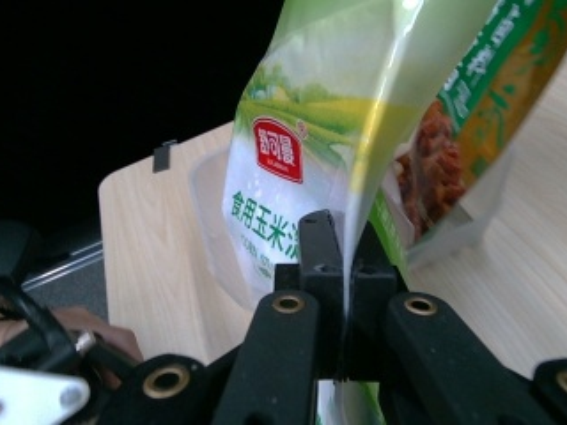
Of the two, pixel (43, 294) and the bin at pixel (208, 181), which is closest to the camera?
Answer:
the bin at pixel (208, 181)
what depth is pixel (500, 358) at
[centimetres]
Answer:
about 27 cm
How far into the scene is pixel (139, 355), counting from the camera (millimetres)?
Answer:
about 239 mm
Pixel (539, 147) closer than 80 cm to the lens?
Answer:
yes
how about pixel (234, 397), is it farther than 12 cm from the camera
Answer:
no
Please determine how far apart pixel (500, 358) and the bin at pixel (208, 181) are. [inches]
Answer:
about 11 in
